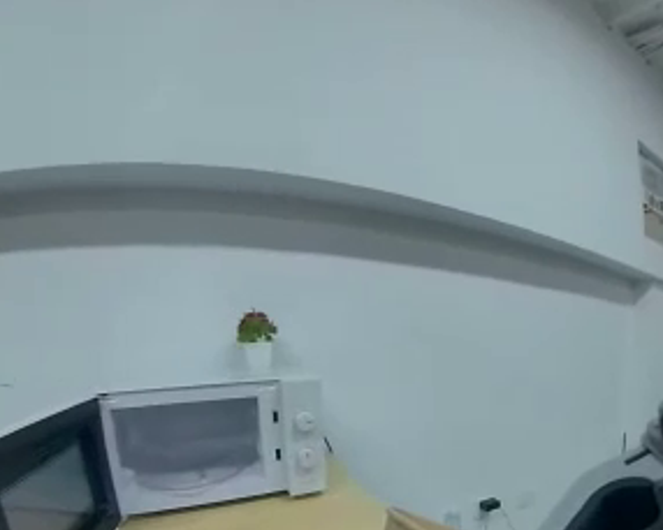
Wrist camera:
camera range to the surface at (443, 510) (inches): 39.3
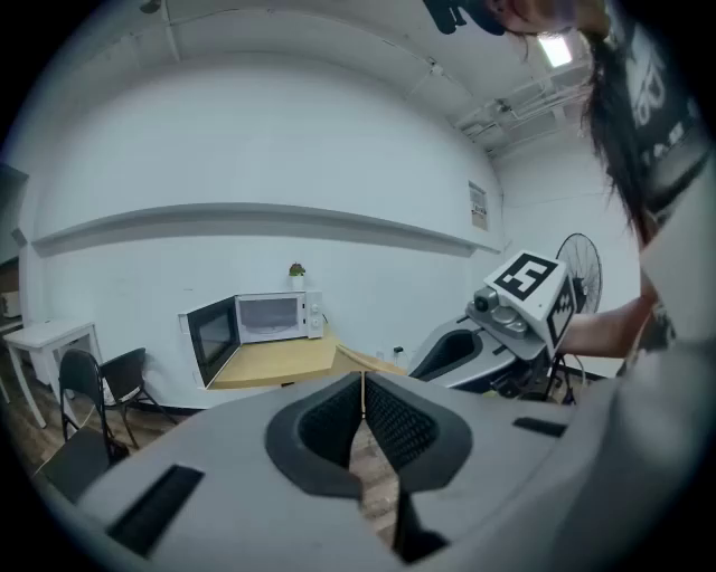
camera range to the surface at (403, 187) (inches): 49.0
